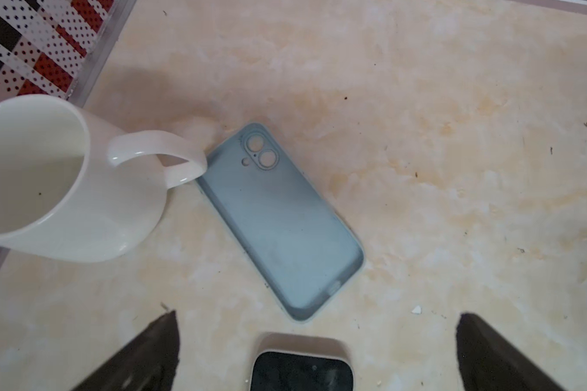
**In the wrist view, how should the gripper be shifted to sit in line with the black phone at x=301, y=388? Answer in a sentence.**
In the plane at right angles to the fingers, the tool must move to align with the black phone at x=301, y=388 by 0.010 m to the left and 0.130 m down.

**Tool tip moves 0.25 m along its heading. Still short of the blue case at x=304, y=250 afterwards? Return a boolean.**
False

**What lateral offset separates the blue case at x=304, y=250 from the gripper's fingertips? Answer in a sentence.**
With respect to the gripper tips, the lateral displacement of the blue case at x=304, y=250 is 0.009 m to the left.

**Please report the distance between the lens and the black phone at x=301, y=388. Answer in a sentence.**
As far as I can tell, the black phone at x=301, y=388 is 0.200 m from the camera.

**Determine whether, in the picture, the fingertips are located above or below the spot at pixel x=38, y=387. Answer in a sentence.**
The fingertips appear above the spot at pixel x=38, y=387 in the picture.

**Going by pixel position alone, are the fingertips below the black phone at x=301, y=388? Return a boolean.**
False.

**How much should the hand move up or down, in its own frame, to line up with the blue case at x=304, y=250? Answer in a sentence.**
The up/down move of the end effector in its own frame that lines it up with the blue case at x=304, y=250 is 0.073 m down.

